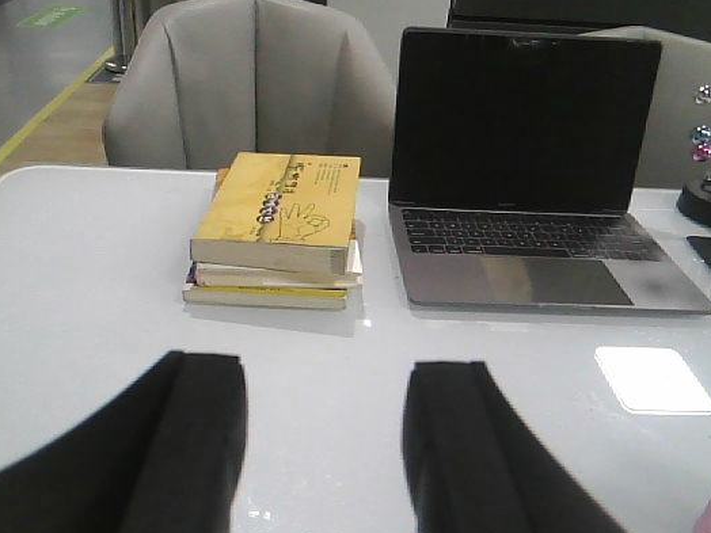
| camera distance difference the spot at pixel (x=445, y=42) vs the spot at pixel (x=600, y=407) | 19.6 centimetres |
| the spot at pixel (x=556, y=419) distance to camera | 53.2 centimetres |
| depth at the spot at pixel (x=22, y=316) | 58.5 centimetres |
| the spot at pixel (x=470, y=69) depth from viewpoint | 75.8 centimetres |
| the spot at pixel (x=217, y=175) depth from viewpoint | 78.7 centimetres |
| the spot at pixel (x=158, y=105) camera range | 103.3 centimetres |
